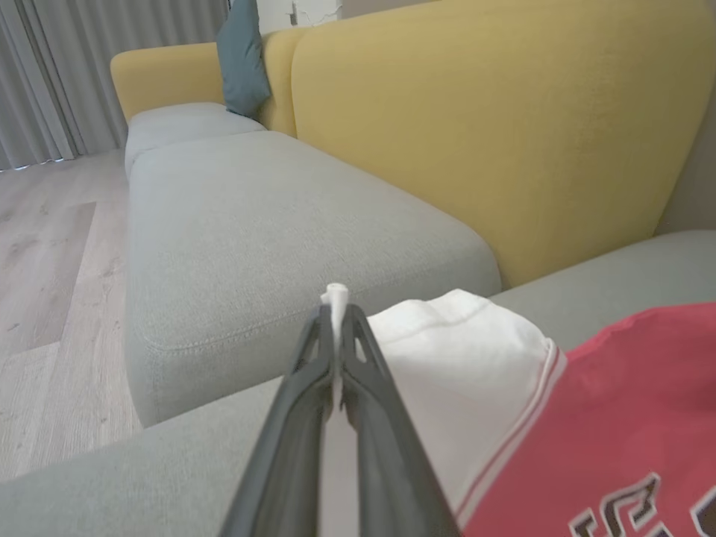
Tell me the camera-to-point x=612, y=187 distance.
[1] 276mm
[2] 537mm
2
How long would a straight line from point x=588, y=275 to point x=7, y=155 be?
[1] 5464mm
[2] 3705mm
2
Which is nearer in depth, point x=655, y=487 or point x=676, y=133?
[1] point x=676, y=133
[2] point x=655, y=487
2
